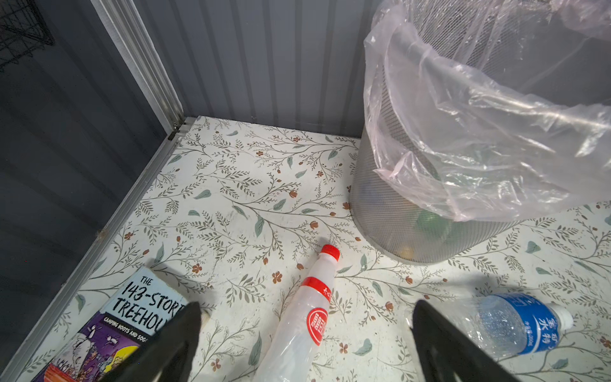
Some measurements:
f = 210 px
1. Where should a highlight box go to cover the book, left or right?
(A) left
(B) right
A
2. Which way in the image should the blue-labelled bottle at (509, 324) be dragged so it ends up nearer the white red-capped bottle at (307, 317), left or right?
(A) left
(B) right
A
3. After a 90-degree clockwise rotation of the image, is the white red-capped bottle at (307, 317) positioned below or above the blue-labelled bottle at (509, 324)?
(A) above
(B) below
A
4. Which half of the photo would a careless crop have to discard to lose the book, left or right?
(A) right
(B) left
B
